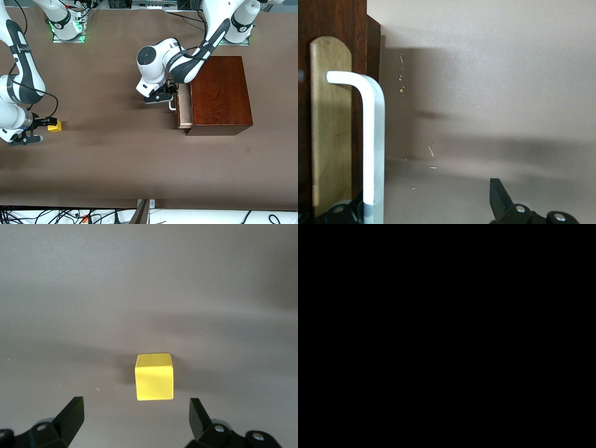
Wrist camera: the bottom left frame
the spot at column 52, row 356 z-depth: 28.4 cm
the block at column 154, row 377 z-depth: 23.4 cm
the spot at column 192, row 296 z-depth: 25.5 cm
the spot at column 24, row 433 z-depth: 10.5 cm
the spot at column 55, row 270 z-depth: 25.0 cm
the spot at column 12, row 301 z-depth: 26.3 cm
